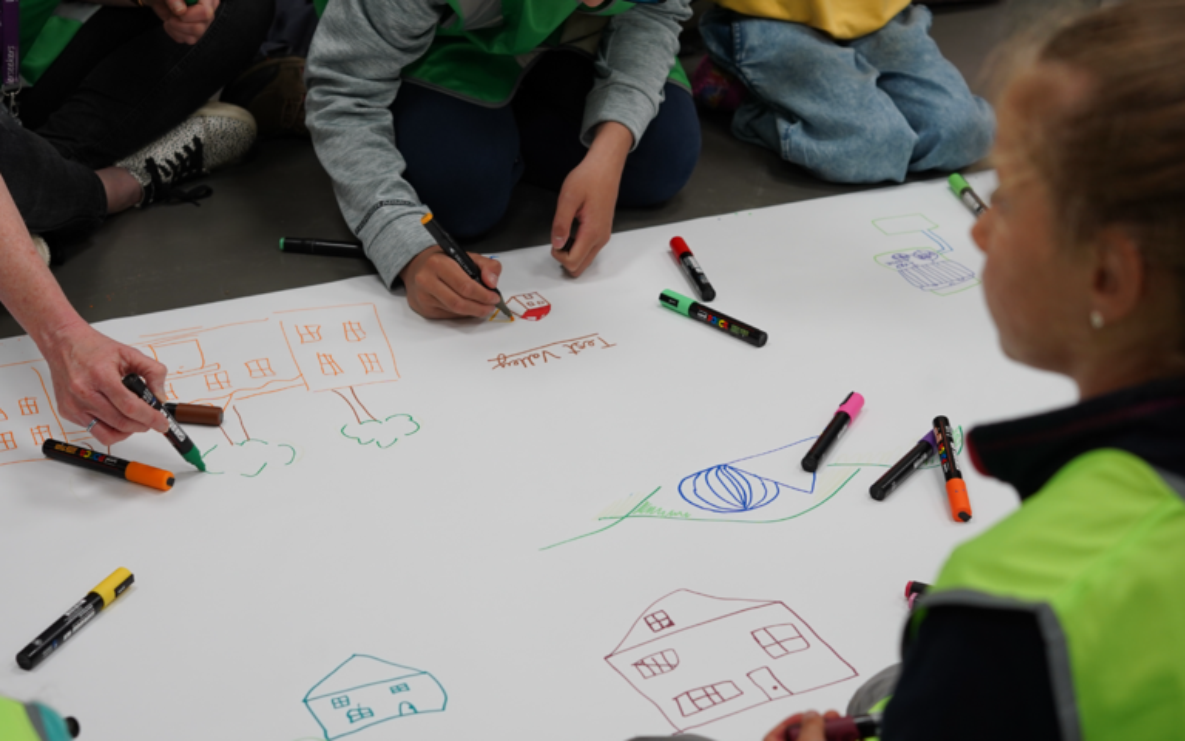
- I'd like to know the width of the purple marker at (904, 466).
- Around 0.02m.
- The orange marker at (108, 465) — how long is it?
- Around 0.13m.
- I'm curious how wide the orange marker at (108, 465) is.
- Around 0.02m.
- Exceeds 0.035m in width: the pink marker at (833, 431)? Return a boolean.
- False
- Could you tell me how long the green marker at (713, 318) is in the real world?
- Around 0.13m.
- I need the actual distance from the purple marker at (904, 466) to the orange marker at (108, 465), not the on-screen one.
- Around 0.80m.
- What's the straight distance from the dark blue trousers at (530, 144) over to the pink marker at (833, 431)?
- Around 0.72m.
